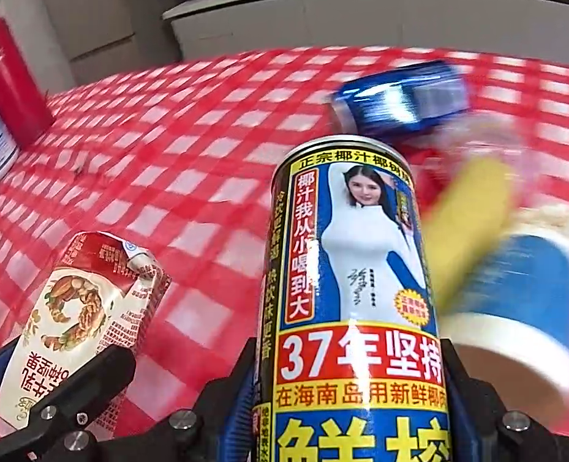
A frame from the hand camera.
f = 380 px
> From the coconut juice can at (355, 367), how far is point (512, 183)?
15.0 cm
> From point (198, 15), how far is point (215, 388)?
218.5 cm
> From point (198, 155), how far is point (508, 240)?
31.3 cm
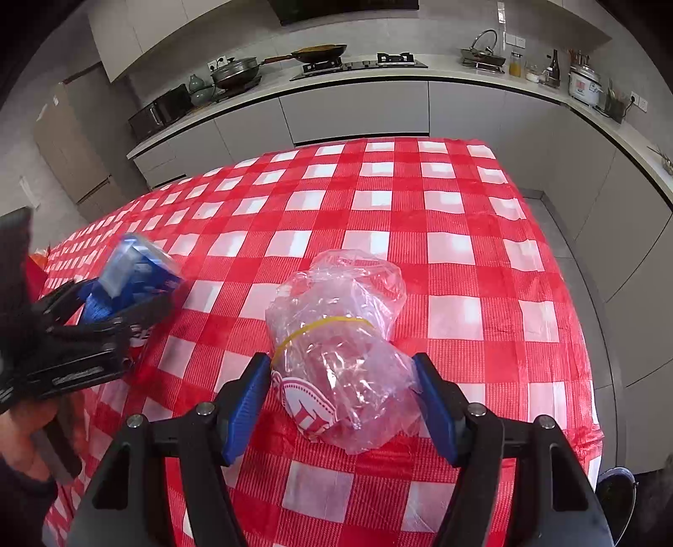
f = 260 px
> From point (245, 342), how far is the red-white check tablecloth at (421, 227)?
15.4 cm
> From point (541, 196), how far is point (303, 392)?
200.0 cm
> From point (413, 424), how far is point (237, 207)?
25.9 cm
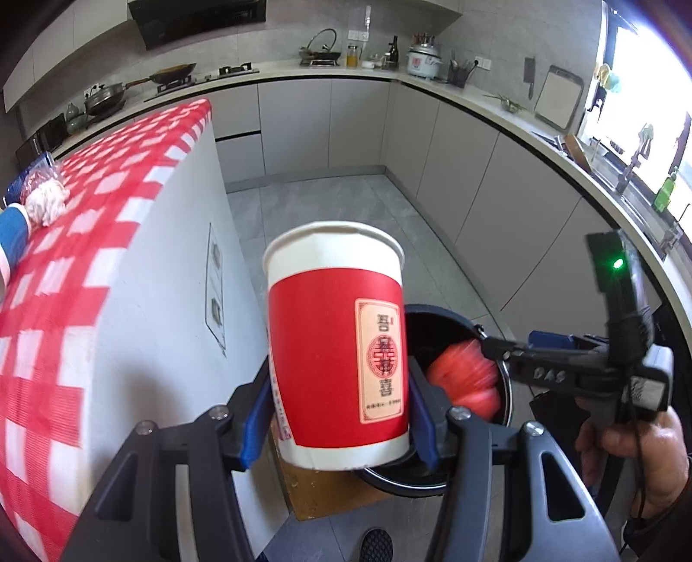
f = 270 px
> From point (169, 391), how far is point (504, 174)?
118.7 cm
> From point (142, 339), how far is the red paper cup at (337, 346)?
13.0 cm
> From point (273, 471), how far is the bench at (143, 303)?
39.8 cm
